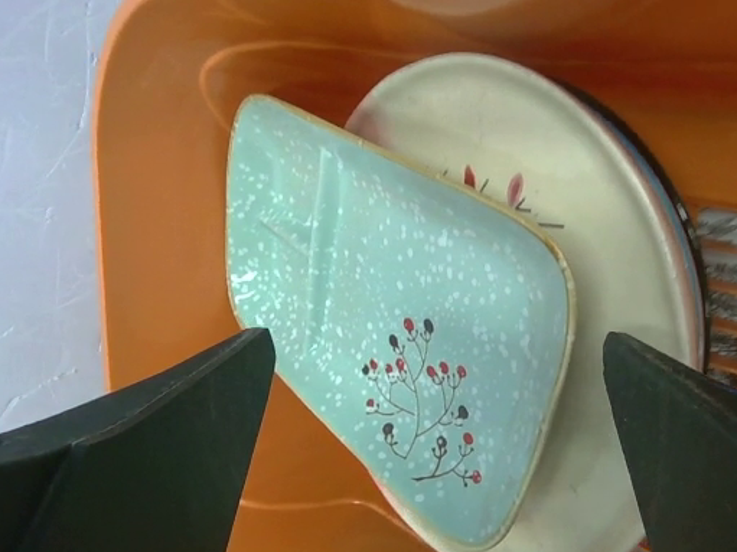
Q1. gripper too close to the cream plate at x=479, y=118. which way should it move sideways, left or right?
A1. Left.

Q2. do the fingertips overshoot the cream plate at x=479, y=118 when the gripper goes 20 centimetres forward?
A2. Yes.

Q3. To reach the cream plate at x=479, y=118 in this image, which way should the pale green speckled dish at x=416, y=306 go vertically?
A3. Up.

